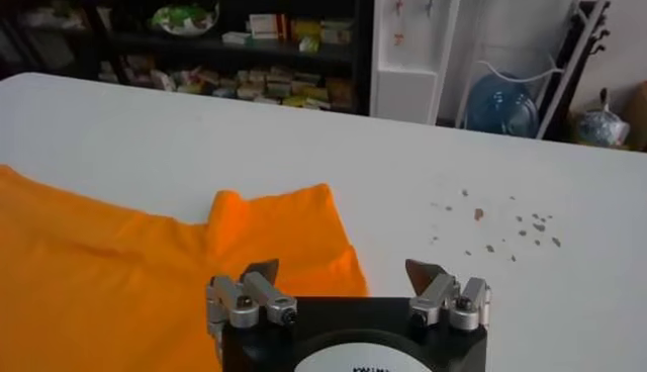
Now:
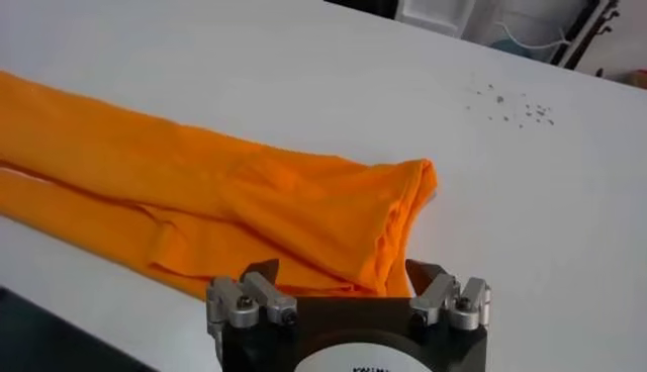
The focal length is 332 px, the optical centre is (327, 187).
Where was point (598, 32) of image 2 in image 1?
[592, 52]
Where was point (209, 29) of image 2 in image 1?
[108, 170]
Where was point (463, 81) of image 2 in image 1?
[427, 191]
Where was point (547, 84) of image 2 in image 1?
[541, 173]
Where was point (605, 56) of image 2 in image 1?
[604, 75]
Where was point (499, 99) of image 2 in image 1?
[479, 214]
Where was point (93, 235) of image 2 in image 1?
out of view
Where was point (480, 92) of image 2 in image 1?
[451, 206]
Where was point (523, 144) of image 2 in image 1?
[520, 294]
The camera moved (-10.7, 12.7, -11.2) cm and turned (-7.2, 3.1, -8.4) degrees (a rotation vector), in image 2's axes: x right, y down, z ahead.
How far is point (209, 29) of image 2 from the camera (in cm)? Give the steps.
Match in image 1: (108, 170)
Lens distortion: small
With the camera's turn undone = (108, 170) rotated by (7.2, -3.1, 8.4) degrees = (85, 91)
Parallax in x = 85 - 209 = -124 px
Pixels from centre = 85 - 327 = -242 px
Depth = (focal length * move right - pixels from centre * move ahead) / parallax = (332 * (-10.7) - (-242) * (-11.2)) / (-124) = (-3552.4 - 2710.4) / (-124) = -6262.8 / (-124) = 50.5 cm
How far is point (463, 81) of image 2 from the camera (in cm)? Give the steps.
Match in image 1: (427, 191)
Lens distortion: small
With the camera's turn undone = (427, 191) rotated by (7.2, -3.1, 8.4) degrees = (409, 163)
Parallax in y = 163 - 81 = 82 px
Pixels from centre = 163 - 187 = -24 px
Depth = (focal length * move down - pixels from centre * move ahead) / parallax = (332 * 12.7 - (-24) * (-11.2)) / 82 = (4216.4 - 268.8) / 82 = 3947.6 / 82 = 48.1 cm
